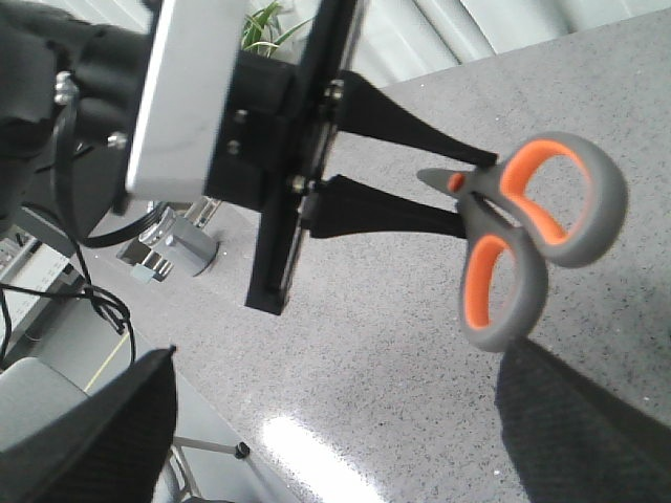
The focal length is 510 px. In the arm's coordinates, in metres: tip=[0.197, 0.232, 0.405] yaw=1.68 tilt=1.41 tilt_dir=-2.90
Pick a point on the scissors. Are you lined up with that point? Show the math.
Scissors: at (541, 240)
Going straight down, the gripper lands: below the image
Error right in the image: about 0.050 m
Error up in the image: about 0.053 m
Image right, in the arm's axes = (cos(yaw), sin(yaw)) = (cos(1.68), sin(1.68)) = (-0.109, 0.994)
Image up, in the arm's axes = (-sin(yaw), cos(yaw)) = (-0.994, -0.109)
Move = error right * image right + error up * image up = 0.050 * (-0.109, 0.994) + 0.053 * (-0.994, -0.109) = (-0.058, 0.044) m
New position = tip + move = (0.197, 0.232) + (-0.058, 0.044) = (0.139, 0.276) m
Distance to move = sqrt((-0.058)^2 + 0.044^2) = 0.073 m
Lined up (within 0.02 m)? 0.073 >= 0.02, so no
